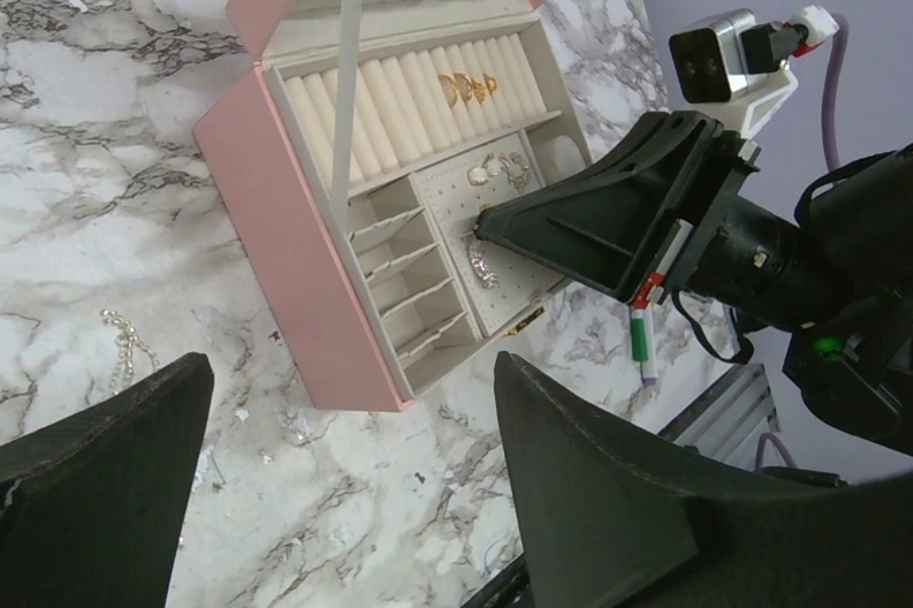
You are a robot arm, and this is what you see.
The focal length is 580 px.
If someone accidentally deleted half the image and the marble at (15, 80) vanished, which half went, right or left?
Left.
To come at the marble at (15, 80) from its side facing the gripper, should you approach it from its left or right, in the camera's view?
Right.
